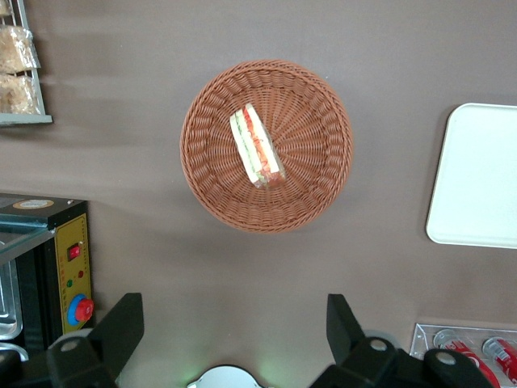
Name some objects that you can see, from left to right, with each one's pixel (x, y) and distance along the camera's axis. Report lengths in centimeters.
1. packaged bread: [18, 95], 52.8 cm
2. black yellow toaster oven: [46, 289], 52.7 cm
3. packaged bread: [263, 167], 46.9 cm
4. brown wicker basket: [307, 122], 55.7 cm
5. white tray: [474, 200], 59.7 cm

